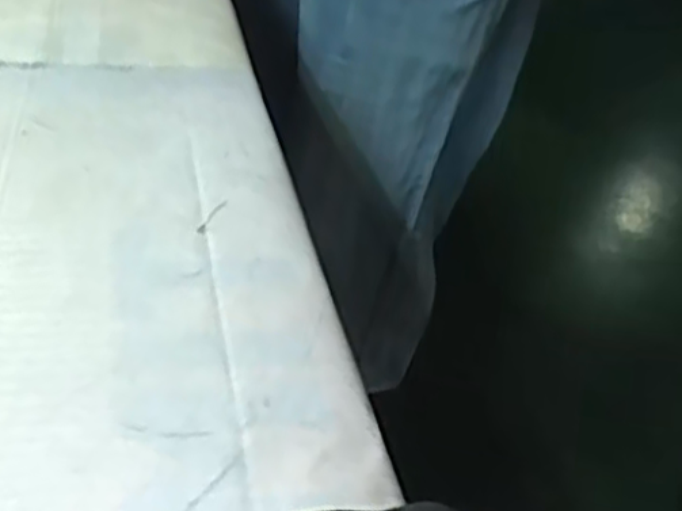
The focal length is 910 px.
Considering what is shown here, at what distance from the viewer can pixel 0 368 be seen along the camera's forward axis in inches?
13.33

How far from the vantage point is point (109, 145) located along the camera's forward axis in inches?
17.41

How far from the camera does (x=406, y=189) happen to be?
0.968 m

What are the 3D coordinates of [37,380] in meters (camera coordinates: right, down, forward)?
(-0.113, 0.046, 0.336)

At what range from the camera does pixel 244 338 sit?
36.9cm

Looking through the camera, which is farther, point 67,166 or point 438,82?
point 438,82

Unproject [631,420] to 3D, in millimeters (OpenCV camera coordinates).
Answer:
(565, 322, 1836)

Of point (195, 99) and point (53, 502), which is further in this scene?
point (195, 99)

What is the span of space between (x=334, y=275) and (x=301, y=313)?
2.399ft

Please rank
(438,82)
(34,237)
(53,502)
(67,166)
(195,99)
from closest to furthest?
(53,502) < (34,237) < (67,166) < (195,99) < (438,82)

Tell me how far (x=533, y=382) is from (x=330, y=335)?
1553 millimetres

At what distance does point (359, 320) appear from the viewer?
1178 millimetres

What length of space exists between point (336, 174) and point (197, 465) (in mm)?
681

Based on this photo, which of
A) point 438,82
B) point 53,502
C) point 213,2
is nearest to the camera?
point 53,502

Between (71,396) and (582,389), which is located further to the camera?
(582,389)

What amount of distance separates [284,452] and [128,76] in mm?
256

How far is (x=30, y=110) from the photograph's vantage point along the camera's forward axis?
0.459m

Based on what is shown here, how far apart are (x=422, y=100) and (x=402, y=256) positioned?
0.267 metres

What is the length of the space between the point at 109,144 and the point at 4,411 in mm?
162

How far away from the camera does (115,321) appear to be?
1.190ft

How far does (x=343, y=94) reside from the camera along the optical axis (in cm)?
86.4

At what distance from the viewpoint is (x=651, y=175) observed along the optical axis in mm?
2236

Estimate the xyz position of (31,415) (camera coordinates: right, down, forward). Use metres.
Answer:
(-0.111, 0.058, 0.324)
